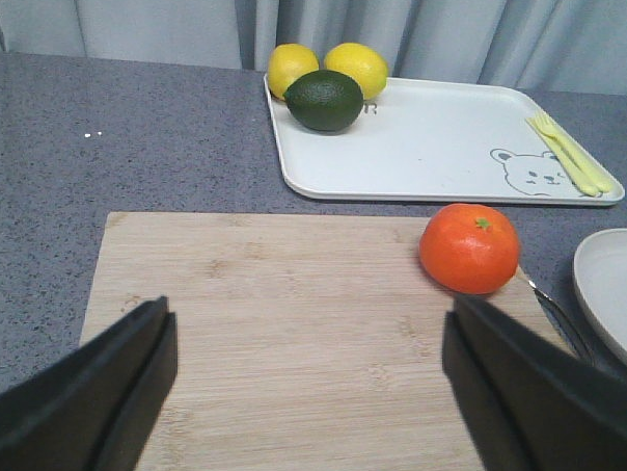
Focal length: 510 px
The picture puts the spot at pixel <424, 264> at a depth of 388 millimetres.
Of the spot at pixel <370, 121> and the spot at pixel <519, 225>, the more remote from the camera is the spot at pixel <370, 121>.
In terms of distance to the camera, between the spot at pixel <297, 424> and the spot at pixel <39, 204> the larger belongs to the spot at pixel <39, 204>.
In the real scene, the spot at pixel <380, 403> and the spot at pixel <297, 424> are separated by 52 millimetres, point to point.
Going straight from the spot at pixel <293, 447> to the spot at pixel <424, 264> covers 171 millimetres.
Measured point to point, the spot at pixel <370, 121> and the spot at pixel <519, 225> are 212 millimetres apart.
